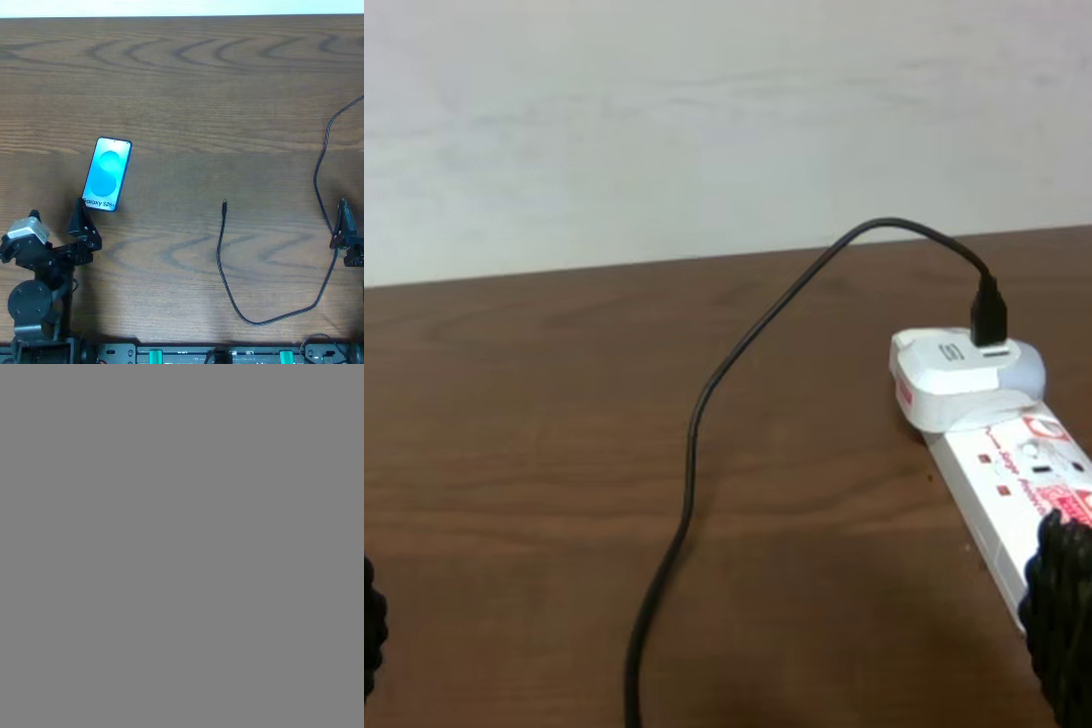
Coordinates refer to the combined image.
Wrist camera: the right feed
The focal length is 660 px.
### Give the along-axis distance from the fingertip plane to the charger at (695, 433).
approximately 0.262 m

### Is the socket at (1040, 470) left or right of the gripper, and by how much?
0.163 m to the right

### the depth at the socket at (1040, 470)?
approximately 0.307 m

